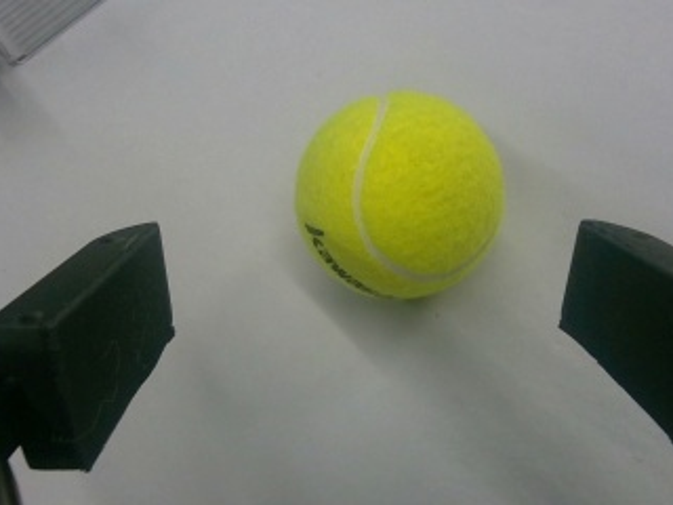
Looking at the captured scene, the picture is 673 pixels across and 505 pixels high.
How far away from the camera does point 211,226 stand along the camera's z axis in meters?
0.202

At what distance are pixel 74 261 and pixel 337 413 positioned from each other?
104mm

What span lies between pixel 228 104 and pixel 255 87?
16 millimetres

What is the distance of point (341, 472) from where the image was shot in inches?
5.75

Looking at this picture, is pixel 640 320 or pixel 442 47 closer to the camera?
pixel 640 320

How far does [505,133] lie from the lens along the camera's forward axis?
0.623 ft

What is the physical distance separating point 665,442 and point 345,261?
107 mm

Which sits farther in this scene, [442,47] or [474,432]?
[442,47]

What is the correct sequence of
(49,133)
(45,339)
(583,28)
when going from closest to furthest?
(45,339)
(583,28)
(49,133)

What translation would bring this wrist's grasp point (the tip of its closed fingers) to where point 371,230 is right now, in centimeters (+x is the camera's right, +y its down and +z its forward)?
(0.1, -1.4, 1.1)

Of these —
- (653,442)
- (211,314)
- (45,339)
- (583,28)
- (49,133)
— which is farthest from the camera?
(49,133)

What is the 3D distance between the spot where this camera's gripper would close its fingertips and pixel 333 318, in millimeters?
61

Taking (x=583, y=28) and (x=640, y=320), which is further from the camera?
(x=583, y=28)

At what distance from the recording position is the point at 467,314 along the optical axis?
0.161m

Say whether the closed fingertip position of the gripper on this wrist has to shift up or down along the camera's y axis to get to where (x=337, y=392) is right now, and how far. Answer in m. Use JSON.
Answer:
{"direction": "down", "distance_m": 0.040}

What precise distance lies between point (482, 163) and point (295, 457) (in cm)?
11.1

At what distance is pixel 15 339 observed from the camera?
6.0 cm

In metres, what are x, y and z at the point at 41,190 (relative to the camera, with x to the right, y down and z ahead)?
(-0.157, -0.033, 0.239)

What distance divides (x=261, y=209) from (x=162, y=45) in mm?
144

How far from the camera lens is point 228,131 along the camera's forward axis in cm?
22.5

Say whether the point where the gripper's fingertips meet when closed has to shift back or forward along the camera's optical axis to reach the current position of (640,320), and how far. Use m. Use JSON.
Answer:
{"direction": "back", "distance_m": 0.035}

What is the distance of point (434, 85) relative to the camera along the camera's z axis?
0.209m

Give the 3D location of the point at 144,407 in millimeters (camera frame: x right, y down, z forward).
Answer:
(-73, 59, 172)

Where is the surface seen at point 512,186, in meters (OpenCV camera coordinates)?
(0.069, -0.026, 0.179)

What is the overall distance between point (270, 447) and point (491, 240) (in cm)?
10.0

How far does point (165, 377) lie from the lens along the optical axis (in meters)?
0.175

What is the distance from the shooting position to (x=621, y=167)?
0.172 m
